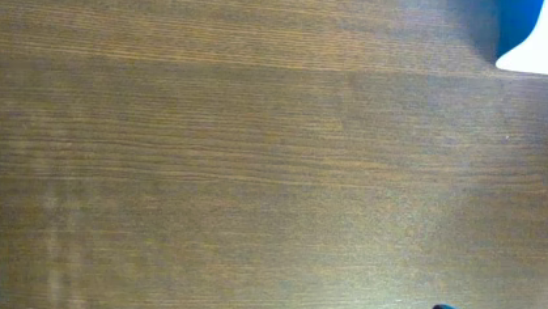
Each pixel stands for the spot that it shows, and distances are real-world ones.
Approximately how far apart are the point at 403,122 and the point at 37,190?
0.333 m

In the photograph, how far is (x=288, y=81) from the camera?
39.3 cm

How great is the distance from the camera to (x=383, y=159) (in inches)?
15.96

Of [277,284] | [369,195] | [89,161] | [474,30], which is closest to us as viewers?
[89,161]

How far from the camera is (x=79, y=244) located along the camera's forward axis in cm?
34.2

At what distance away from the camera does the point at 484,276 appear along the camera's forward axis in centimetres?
41.5

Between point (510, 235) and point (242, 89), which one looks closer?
point (242, 89)

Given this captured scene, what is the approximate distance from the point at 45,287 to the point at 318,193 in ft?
0.827

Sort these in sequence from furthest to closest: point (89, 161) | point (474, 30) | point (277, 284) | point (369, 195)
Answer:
point (474, 30) → point (369, 195) → point (277, 284) → point (89, 161)

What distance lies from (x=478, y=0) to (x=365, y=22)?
114mm

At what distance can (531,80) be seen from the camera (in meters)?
0.443

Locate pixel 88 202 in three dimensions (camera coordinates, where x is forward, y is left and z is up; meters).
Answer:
(0.347, 0.160, -0.041)

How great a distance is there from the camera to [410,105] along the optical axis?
415mm

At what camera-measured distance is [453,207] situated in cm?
41.5

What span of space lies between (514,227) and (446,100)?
13.6 centimetres

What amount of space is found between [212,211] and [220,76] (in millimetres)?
120

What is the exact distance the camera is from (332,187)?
0.393 meters

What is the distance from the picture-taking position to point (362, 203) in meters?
0.398

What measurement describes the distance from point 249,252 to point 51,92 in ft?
0.726

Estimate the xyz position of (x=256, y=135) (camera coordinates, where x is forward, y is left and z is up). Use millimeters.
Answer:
(383, 16, 16)

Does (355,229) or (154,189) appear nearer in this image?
(154,189)

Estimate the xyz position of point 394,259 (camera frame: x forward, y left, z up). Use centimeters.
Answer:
(39.9, -10.9, -9.7)
